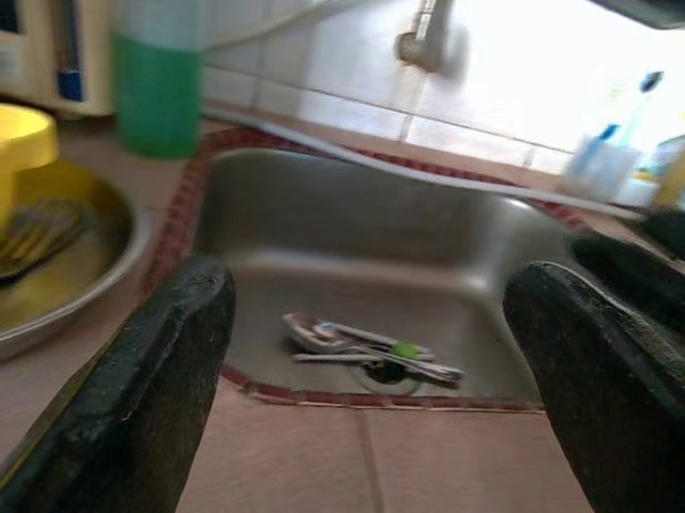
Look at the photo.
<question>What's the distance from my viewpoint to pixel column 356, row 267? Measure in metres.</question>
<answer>Approximately 0.531 m.</answer>
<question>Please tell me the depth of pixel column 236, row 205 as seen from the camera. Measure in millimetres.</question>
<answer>434 mm, roughly.</answer>
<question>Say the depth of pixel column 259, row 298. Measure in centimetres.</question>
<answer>About 45.8 cm.</answer>
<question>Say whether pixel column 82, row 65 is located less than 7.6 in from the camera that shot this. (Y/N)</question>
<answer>N.</answer>
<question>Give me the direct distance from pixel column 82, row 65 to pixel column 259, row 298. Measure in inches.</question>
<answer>Just about 10.1 in.</answer>
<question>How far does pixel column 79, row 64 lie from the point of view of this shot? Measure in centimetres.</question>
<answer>Roughly 29.4 cm from the viewpoint.</answer>
